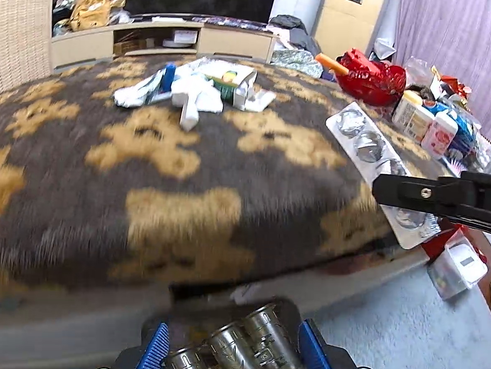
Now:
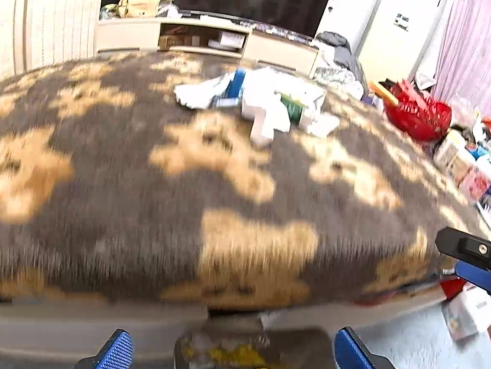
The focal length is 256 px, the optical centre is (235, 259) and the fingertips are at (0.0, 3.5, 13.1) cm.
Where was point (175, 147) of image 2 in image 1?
[109, 144]
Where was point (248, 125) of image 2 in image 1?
[179, 112]
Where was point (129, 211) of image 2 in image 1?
[68, 205]
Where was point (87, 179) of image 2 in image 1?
[35, 186]
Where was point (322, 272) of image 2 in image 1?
[255, 234]
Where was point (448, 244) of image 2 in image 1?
[387, 192]
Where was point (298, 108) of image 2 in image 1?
[230, 89]
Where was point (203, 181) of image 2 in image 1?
[131, 169]
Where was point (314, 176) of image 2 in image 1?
[243, 147]
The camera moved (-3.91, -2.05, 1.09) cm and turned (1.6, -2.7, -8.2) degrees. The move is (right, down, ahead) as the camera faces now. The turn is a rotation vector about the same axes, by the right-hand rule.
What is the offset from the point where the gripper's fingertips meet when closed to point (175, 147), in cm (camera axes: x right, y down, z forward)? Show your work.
In image 1: (109, 144)
Lens distortion: too large to triangulate
Depth ≈ 18.9 cm
Right of the camera ≈ -4.8 cm
Down from the camera ≈ -9.0 cm
From the fingertips = (right, down, depth) − fingertips = (-4.8, -9.0, 18.9) − (0.0, 3.5, 13.1) = (-4.8, -12.5, 5.8) cm
Would closing now pinch that exact spot? no
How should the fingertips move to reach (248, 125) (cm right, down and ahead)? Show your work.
In image 1: (179, 112)
Lens distortion: too large to triangulate
Depth ≈ 24.0 cm
Right of the camera ≈ 1.3 cm
Down from the camera ≈ -13.9 cm
From the fingertips = (right, down, depth) − fingertips = (1.3, -13.9, 24.0) − (0.0, 3.5, 13.1) = (1.3, -17.4, 10.9) cm
Would closing now pinch that exact spot? no
